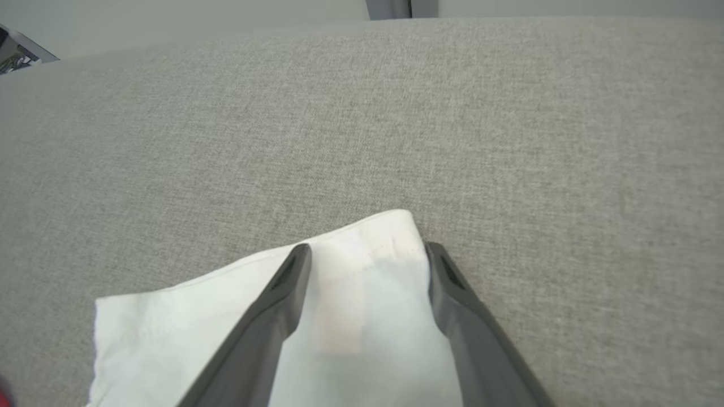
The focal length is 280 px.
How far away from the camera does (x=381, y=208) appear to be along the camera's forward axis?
12.8 centimetres

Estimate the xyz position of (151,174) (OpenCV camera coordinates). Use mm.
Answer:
(-127, -17, 167)

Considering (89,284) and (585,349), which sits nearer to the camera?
(585,349)

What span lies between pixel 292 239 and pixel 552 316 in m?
0.108

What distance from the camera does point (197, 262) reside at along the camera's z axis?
0.133 metres

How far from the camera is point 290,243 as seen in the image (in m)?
0.128

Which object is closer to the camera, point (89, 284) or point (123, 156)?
point (89, 284)

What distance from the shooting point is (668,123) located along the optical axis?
0.118m

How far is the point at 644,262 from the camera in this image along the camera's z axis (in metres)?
0.100

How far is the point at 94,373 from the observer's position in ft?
0.396

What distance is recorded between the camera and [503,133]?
13.5cm

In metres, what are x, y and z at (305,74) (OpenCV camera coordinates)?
(-0.034, -0.082, 0.178)

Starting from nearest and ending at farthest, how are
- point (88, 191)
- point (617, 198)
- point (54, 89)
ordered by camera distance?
1. point (617, 198)
2. point (88, 191)
3. point (54, 89)

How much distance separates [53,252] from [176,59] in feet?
0.529

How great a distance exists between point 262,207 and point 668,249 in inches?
6.79

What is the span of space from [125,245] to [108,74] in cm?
18.8

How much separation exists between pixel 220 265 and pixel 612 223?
169 millimetres

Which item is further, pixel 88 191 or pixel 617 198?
pixel 88 191

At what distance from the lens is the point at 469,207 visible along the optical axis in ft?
0.398

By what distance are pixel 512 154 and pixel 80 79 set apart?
0.360 m

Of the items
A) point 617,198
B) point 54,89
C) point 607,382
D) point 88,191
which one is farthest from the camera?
point 54,89

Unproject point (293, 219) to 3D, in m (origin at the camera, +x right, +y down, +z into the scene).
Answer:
(-0.031, 0.008, 0.134)

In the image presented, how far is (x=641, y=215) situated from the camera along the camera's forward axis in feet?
0.353
